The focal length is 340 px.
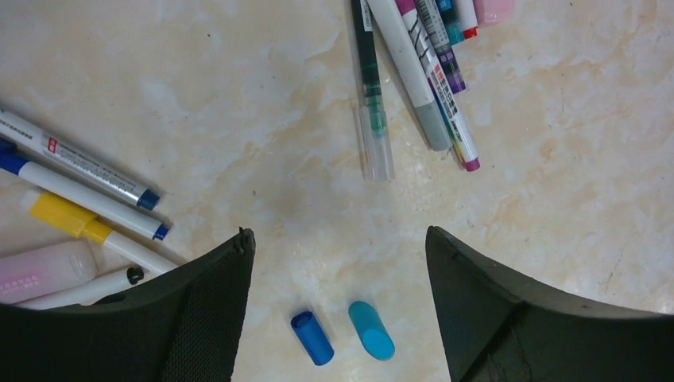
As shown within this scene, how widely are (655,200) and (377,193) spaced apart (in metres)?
0.218

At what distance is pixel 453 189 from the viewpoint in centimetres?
22.1

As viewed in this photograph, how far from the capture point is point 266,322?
213mm

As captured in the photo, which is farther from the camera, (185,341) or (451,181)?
(451,181)

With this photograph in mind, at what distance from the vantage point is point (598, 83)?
22.8cm

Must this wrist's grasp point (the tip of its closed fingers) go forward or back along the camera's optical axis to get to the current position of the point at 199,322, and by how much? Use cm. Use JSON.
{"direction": "back", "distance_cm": 6.2}

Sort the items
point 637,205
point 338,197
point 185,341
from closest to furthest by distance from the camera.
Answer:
point 185,341 < point 338,197 < point 637,205

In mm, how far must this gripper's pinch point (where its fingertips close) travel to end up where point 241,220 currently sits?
76

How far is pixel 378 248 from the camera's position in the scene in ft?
0.717

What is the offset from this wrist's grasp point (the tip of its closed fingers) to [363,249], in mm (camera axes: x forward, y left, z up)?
(67, -13, -17)

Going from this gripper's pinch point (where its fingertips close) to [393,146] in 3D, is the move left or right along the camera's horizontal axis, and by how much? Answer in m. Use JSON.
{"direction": "right", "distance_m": 0.030}

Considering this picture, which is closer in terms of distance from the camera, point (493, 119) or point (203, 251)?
point (203, 251)

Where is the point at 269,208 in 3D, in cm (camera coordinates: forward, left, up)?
(20.0, 4.3, -1.0)

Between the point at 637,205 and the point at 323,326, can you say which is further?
the point at 637,205

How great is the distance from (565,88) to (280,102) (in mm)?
185

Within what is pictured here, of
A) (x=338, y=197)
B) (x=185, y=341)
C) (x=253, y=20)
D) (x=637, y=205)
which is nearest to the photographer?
(x=185, y=341)

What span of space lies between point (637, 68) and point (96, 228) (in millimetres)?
348

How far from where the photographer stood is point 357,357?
0.754 feet

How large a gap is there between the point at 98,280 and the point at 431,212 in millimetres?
195

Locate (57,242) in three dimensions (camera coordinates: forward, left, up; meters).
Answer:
(0.181, 0.152, -0.027)

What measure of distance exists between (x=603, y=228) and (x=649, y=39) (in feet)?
0.434

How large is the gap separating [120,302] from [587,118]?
0.276 m

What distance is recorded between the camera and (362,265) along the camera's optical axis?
0.218 metres

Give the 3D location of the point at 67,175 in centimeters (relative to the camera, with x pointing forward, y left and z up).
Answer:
(17.4, 14.1, 0.8)

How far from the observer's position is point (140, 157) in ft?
0.597

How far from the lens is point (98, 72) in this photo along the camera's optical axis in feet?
0.560

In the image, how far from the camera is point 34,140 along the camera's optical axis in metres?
0.163
